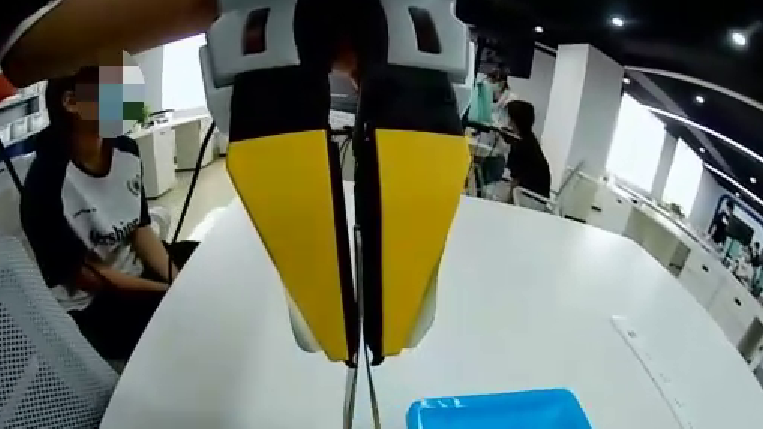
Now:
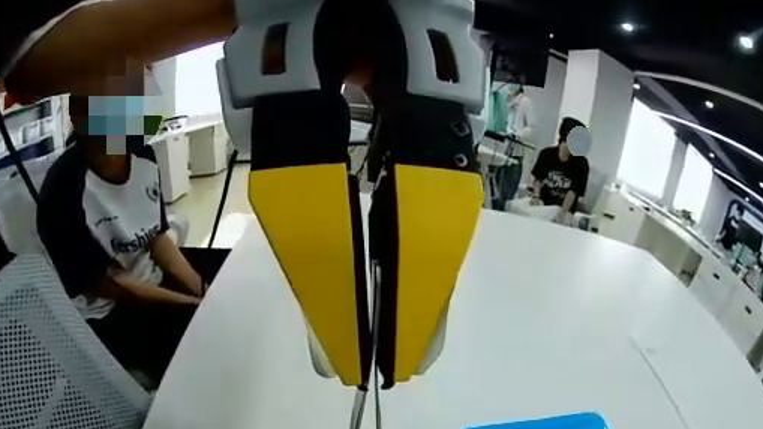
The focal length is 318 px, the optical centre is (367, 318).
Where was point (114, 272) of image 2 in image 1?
[93, 263]
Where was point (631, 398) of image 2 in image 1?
[611, 380]
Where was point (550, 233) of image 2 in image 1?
[536, 220]
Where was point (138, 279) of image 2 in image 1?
[118, 271]
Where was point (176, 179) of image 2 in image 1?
[161, 173]
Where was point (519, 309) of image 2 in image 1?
[492, 290]
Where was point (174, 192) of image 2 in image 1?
[159, 187]
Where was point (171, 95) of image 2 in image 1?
[158, 86]
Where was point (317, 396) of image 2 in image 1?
[277, 372]
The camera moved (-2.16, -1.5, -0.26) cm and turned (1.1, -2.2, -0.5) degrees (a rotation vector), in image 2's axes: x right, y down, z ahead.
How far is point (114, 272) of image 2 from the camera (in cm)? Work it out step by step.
Same point in image 1: (93, 263)
Lens distortion: too large to triangulate
Depth by eye ≈ 54.0 cm
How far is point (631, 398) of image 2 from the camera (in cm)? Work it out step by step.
Same point in image 1: (611, 380)
Lens distortion: too large to triangulate
Depth by eye ≈ 25.8 cm
